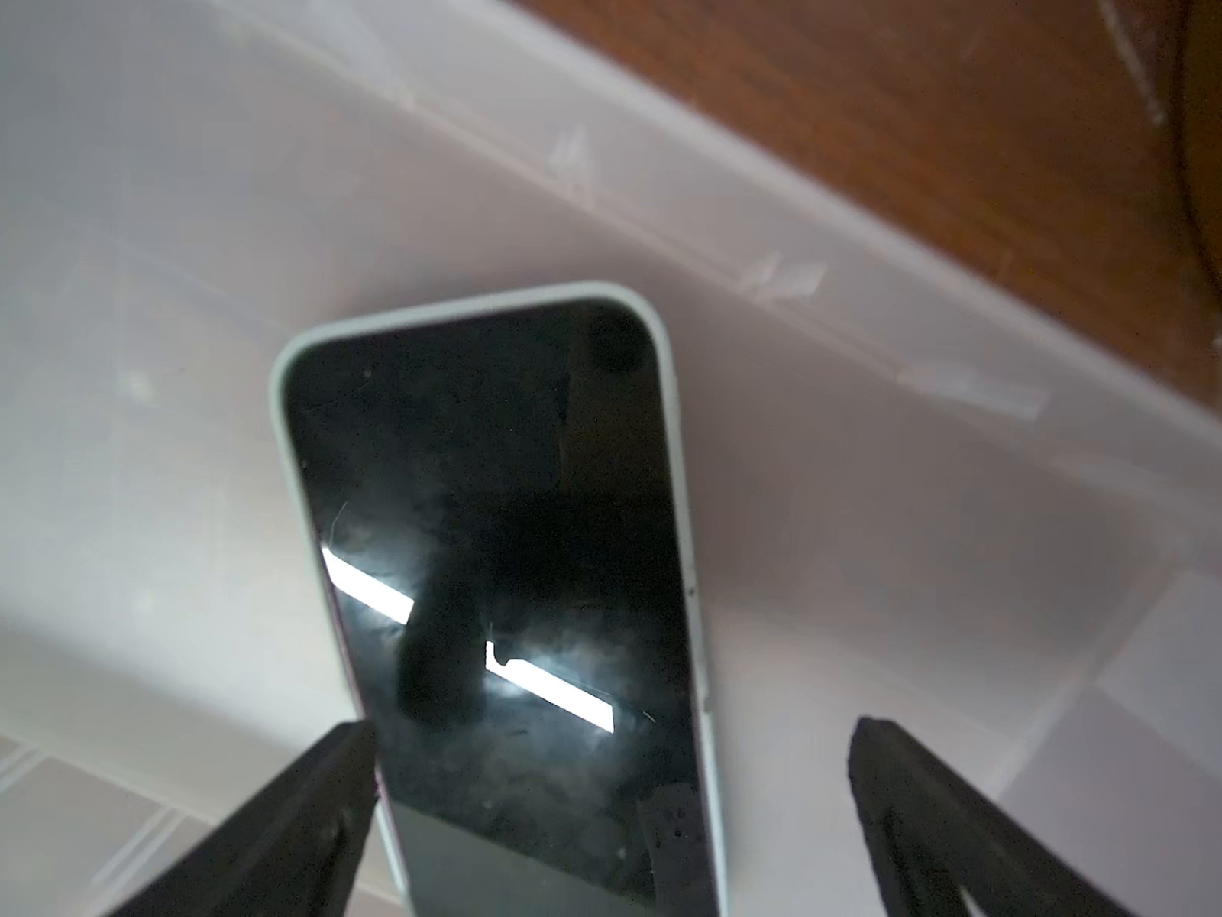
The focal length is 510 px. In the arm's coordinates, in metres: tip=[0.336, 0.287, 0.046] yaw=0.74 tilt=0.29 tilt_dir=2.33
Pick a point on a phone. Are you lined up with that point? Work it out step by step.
Phone: pixel (480, 441)
Going straight down, the gripper lands at: (586, 681)
Gap right in the picture ≈ -0.022 m
Gap up in the picture ≈ 0.051 m
Picture right, in the arm's axes = (cos(yaw), sin(yaw)) = (cos(0.74), sin(0.74)) = (0.738, 0.674)
Picture up, in the arm's axes = (-sin(yaw), cos(yaw)) = (-0.674, 0.738)
Move = gap right · picture right + gap up · picture up = -0.022 · (0.738, 0.674) + 0.051 · (-0.674, 0.738) = (-0.051, 0.023) m
New position = tip + move = (0.336, 0.287) + (-0.051, 0.023) = (0.285, 0.310) m
Length of the move = √((-0.051)² + 0.023²) = 0.056 m
Lined up (within 0.02 m)? 0.056 ≥ 0.02, so no
